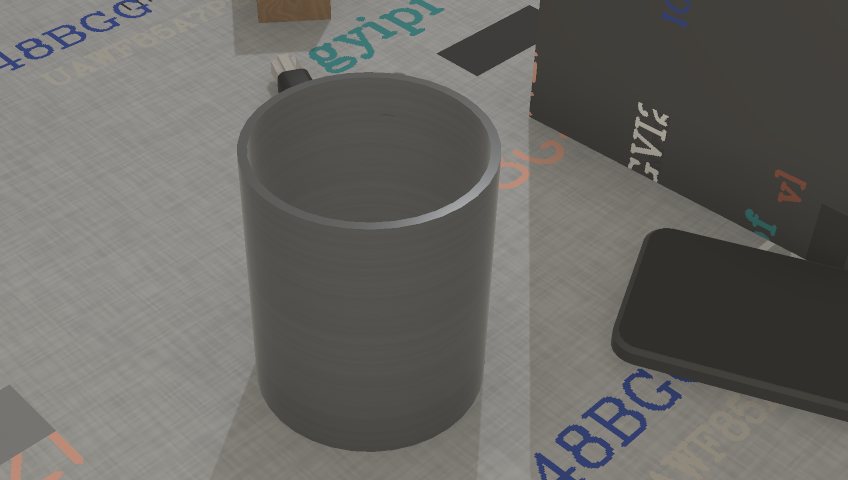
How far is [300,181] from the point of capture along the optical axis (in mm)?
412

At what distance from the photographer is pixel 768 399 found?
0.418 metres

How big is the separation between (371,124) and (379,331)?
78 mm

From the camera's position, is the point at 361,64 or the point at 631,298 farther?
the point at 361,64

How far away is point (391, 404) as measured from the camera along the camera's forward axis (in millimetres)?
386

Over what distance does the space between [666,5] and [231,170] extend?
0.605 ft

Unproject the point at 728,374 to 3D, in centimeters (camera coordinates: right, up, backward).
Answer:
(10.2, -4.5, -41.9)

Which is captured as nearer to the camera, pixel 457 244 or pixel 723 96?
pixel 457 244

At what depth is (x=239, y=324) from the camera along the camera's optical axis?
442 millimetres

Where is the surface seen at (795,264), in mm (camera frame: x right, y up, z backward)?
(137, -9, -462)

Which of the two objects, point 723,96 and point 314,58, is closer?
point 723,96

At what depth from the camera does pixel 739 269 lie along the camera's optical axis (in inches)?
18.06

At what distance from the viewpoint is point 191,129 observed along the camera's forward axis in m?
0.531

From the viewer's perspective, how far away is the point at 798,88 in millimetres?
441

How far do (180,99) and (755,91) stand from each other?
24.6cm

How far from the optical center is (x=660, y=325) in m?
0.435

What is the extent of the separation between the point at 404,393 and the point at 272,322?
0.151ft

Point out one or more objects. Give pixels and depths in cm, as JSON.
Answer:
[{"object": "mug", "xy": [368, 291], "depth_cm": 35.4}]
